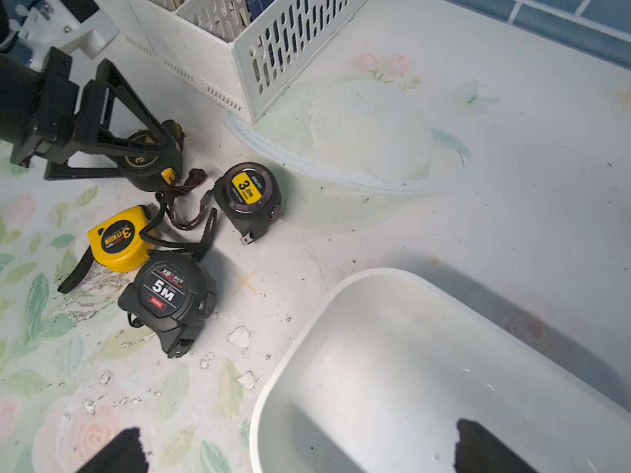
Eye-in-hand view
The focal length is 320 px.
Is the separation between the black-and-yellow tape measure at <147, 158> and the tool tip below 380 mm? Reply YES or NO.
YES

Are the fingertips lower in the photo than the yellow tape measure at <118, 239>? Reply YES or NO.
YES

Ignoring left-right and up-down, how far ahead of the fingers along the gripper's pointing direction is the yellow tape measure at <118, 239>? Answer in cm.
approx. 21.7 cm

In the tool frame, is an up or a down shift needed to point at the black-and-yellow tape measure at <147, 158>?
up

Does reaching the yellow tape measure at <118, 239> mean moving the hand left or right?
left

